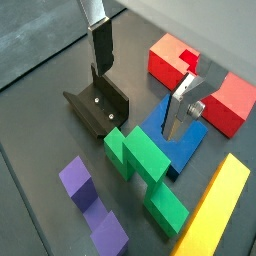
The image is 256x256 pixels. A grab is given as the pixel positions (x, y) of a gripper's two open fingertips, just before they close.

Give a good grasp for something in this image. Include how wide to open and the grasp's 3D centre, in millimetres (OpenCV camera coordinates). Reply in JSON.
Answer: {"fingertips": [[131, 189], [154, 142]], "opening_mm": 68, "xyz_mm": [28, 40, 232]}

